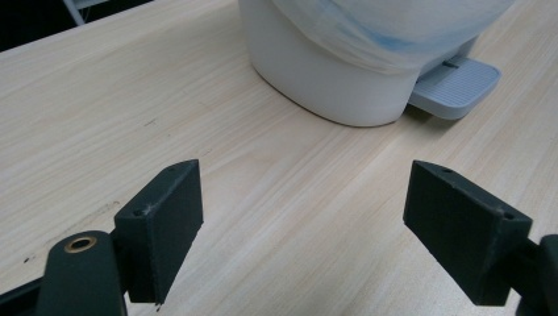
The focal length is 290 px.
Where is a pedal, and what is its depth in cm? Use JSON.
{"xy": [453, 86], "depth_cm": 20.3}
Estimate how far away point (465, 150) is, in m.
0.202
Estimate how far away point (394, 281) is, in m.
0.147
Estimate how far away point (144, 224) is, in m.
0.065
